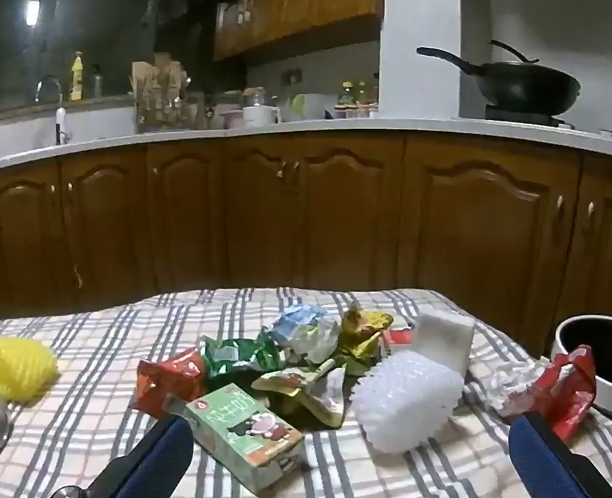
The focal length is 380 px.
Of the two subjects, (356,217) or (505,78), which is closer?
(505,78)

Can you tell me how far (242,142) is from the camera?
1.502 m

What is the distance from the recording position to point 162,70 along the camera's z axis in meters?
1.672

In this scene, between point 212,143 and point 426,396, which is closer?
point 426,396

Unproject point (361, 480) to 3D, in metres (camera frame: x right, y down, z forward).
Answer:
(0.036, 0.160, 0.231)

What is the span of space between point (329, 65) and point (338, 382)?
1.843m

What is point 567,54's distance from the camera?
997 millimetres

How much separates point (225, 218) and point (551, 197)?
1.309 m

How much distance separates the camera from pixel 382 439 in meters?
0.240

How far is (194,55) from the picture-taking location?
6.686ft

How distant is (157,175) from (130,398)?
1267 millimetres

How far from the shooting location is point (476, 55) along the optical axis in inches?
44.79

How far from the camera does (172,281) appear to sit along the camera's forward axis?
5.083 ft

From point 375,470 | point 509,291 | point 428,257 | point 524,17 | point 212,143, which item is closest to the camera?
point 375,470

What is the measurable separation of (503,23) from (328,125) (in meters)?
0.830

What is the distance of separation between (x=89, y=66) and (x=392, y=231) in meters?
1.745

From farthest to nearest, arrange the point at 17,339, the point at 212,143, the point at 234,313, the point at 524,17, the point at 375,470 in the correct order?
the point at 212,143, the point at 524,17, the point at 234,313, the point at 17,339, the point at 375,470

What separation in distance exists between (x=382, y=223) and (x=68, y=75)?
1702mm

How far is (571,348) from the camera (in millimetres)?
402

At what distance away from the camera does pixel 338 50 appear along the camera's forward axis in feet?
5.791

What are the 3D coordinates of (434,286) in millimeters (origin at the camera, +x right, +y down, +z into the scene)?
(336, 94, 968)

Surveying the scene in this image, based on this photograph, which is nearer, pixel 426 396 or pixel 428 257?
pixel 426 396

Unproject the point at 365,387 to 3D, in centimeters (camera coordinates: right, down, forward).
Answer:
(4.3, 10.2, 26.8)
